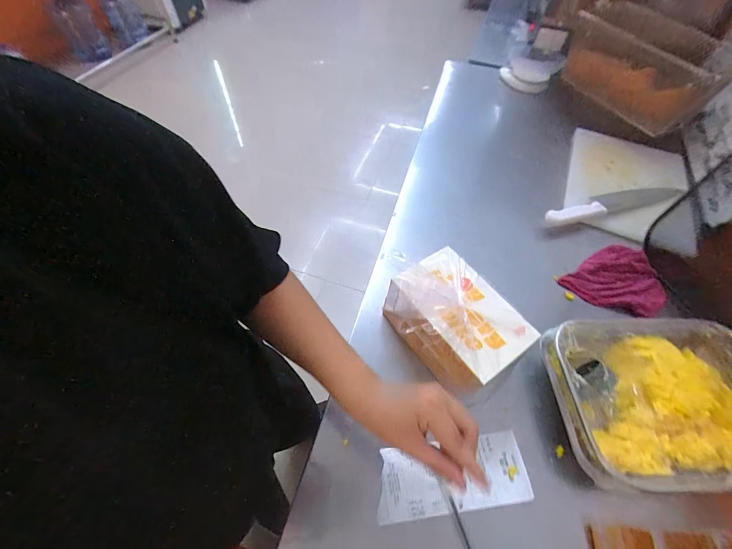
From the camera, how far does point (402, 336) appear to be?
485 mm

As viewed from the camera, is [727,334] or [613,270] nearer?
[727,334]

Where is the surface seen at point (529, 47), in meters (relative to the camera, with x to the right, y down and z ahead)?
(0.520, -0.725, 1.024)

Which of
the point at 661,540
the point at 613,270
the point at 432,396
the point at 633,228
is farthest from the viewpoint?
the point at 633,228

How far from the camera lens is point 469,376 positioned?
393mm

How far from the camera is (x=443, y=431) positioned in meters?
0.297

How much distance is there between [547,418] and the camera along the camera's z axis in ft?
1.484

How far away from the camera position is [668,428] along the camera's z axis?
41.4 cm

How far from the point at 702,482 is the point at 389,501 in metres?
0.360

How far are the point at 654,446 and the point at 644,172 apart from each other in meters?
0.625

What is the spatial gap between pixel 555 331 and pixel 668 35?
39.17 inches

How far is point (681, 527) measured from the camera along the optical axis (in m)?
0.380

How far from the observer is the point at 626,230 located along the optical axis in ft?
2.114

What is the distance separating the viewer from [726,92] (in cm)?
67.2

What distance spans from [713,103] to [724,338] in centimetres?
57.6

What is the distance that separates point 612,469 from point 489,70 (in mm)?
1082

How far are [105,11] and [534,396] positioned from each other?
2953mm

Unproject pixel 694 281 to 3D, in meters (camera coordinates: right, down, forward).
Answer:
(0.679, 0.014, 0.664)

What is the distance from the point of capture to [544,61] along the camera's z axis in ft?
3.106

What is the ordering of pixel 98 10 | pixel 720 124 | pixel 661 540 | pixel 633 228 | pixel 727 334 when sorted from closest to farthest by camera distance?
1. pixel 661 540
2. pixel 727 334
3. pixel 633 228
4. pixel 720 124
5. pixel 98 10

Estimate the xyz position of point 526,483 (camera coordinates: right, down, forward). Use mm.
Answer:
(205, 266, 409)

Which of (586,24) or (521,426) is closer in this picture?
(521,426)
